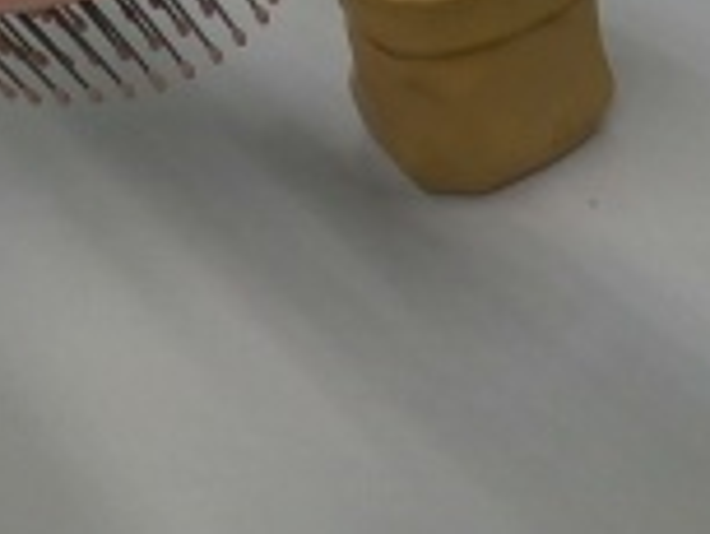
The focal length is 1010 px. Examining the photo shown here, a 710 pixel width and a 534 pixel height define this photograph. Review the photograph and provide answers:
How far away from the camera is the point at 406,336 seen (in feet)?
0.968

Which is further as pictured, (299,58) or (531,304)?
(299,58)

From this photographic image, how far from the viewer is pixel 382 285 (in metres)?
0.309

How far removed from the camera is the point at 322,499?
0.867 feet

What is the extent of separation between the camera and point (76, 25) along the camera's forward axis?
0.509 feet

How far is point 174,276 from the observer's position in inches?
12.81

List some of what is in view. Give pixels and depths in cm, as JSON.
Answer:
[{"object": "small tan pouch", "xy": [475, 39], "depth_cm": 28.0}]

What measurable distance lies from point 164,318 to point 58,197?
0.077m

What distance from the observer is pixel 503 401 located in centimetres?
27.5

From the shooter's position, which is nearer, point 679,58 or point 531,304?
point 531,304

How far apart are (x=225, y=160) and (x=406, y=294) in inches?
3.70

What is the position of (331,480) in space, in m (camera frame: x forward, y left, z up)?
(0.267, 0.006, -0.056)

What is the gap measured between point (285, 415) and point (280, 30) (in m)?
0.185

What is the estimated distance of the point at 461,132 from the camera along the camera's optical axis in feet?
0.998

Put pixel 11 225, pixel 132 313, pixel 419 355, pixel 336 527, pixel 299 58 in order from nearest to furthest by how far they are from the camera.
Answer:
1. pixel 336 527
2. pixel 419 355
3. pixel 132 313
4. pixel 11 225
5. pixel 299 58

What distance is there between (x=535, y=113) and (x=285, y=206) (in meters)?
0.088

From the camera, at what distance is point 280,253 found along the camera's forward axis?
1.064 ft

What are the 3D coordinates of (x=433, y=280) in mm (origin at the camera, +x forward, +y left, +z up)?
(307, -24, -4)
